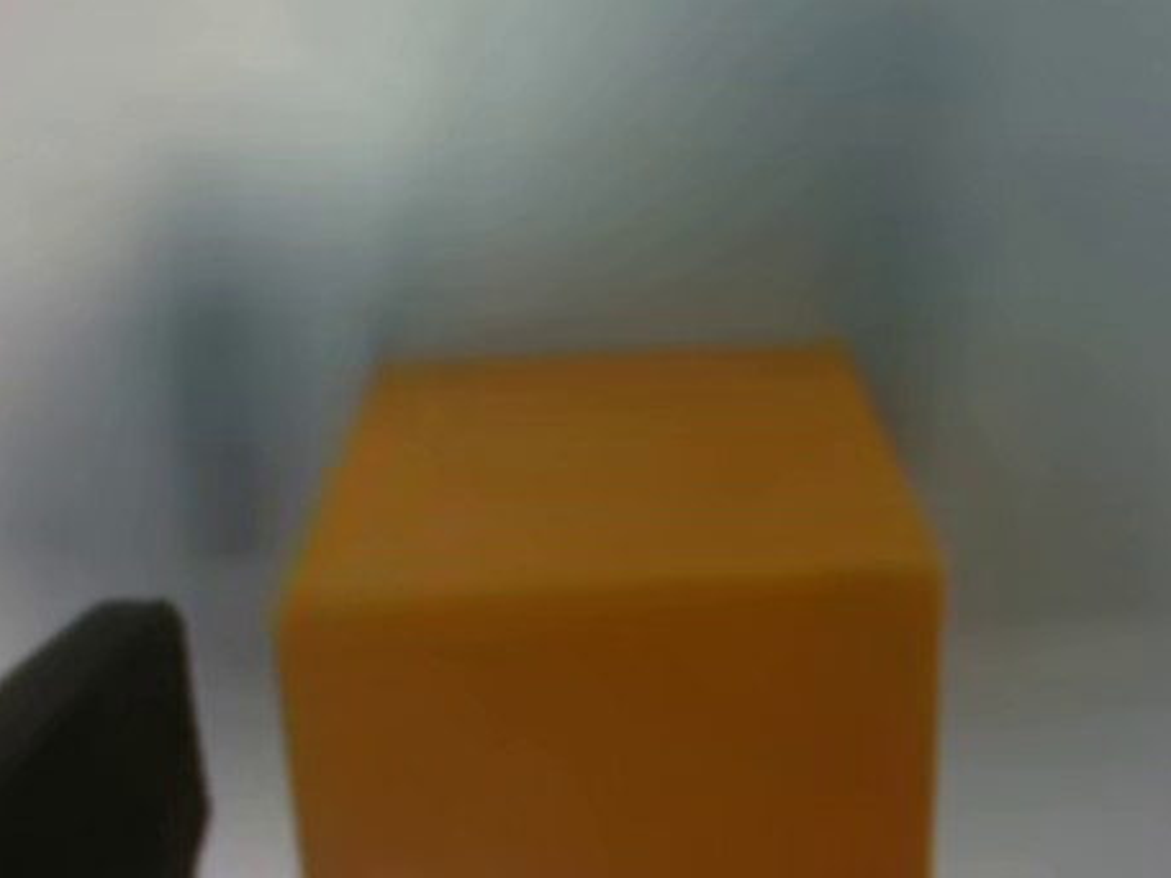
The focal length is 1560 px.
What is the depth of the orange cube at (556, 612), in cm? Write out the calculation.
True size ≈ 3.9 cm
Opposite edges: (283, 612), (941, 612)
Size in pixels = 941 − 283 = 658 px
Distance = focal length × true size / size in pixels = 1560 × 3.9 / 658 = 9.2 cm
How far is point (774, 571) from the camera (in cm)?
9.4
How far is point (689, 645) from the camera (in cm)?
9.4
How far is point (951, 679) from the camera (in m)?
0.144
